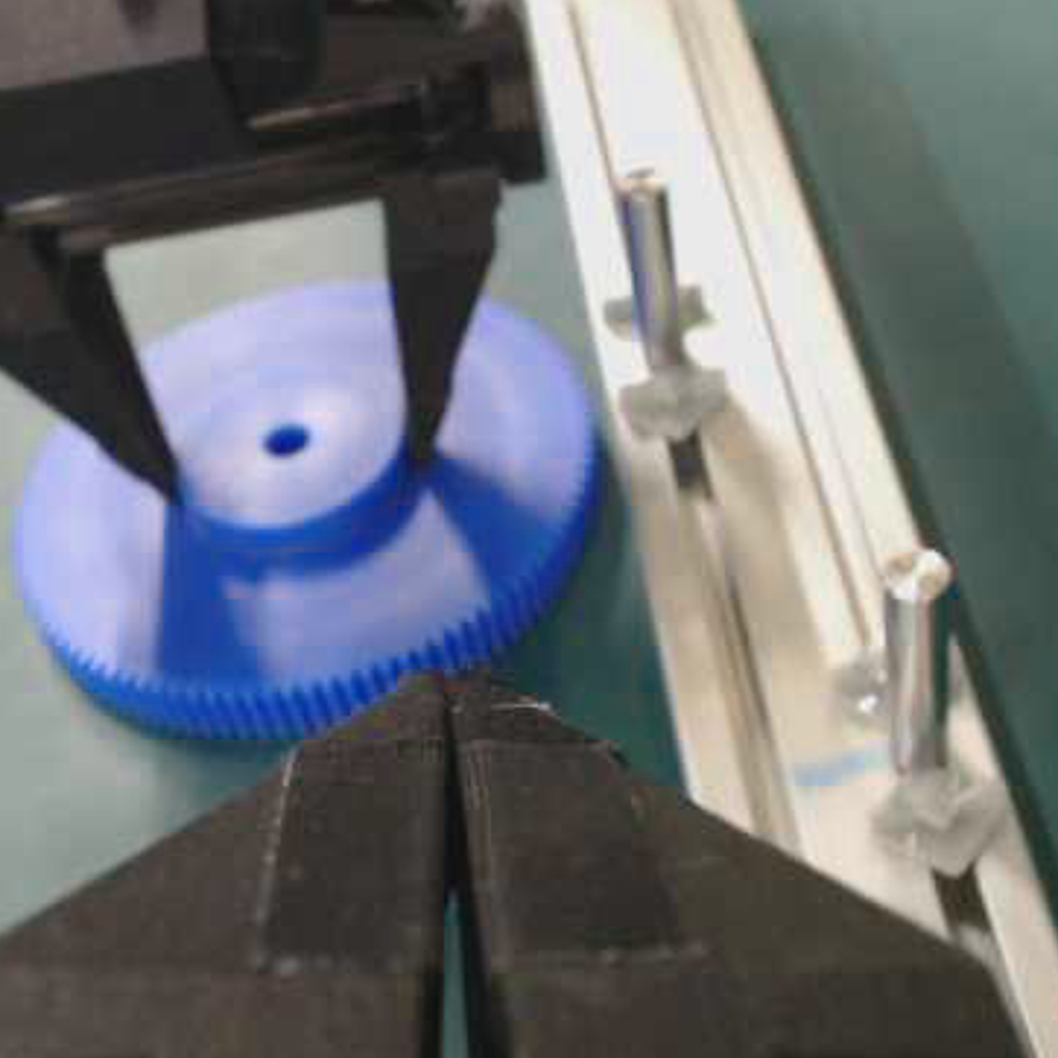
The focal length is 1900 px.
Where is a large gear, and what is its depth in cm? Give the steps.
Location: (317, 565)
Opposite edges: (37, 619), (586, 387)
Apparent size = √((586 − 37)² + (619 − 387)²) = 596 px
Real size ≈ 14.3 cm
Distance from the camera = focal length × real size ÷ apparent size = 1900 × 14.3 ÷ 596 = 45.6 cm
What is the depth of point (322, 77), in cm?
33.6
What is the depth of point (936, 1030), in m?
0.087
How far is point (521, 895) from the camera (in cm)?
10.7
